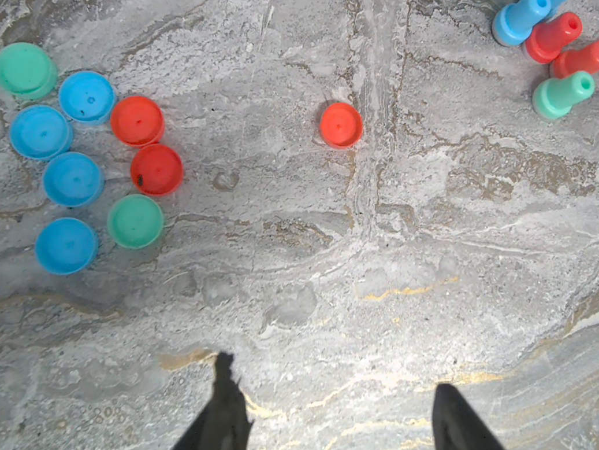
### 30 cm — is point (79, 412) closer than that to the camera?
Yes.

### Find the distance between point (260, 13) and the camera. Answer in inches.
Close to 9 in.

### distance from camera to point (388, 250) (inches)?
Point (388, 250) sits about 9 in away.

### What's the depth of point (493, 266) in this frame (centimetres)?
25 cm from the camera.

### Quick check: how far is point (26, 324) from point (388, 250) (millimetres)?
~192 mm

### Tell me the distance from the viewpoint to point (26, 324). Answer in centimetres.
The depth is 21 cm.

